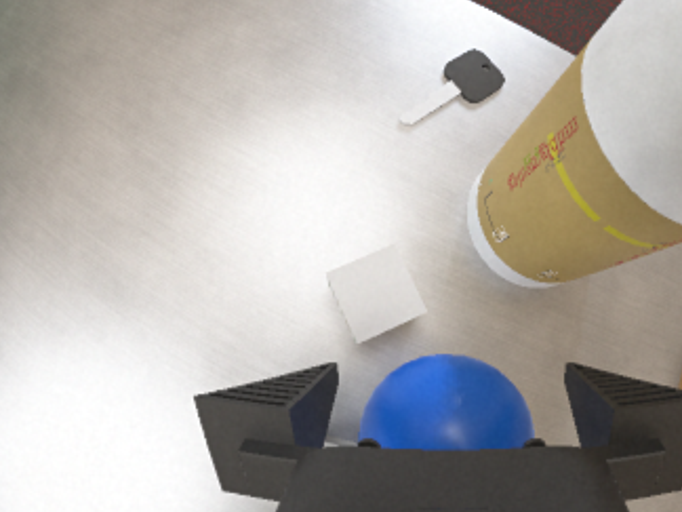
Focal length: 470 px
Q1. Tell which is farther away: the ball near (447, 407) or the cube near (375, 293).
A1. the cube

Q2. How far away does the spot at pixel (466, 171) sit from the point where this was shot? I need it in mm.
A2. 191 millimetres

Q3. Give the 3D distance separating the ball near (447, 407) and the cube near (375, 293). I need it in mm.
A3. 47 millimetres

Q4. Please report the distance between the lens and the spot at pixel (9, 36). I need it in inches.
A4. 8.0 inches

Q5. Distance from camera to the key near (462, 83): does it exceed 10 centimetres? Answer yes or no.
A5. yes

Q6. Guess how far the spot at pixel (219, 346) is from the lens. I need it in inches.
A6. 7.0 inches

